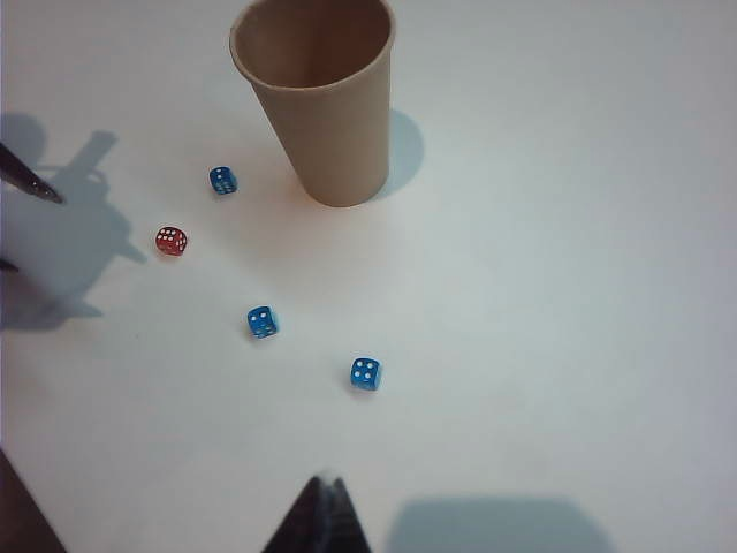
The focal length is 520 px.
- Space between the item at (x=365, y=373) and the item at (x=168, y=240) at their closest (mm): 122mm
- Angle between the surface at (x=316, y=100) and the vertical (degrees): 10 deg
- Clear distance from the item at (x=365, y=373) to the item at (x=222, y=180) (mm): 135mm
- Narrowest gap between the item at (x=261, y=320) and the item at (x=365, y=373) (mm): 45mm
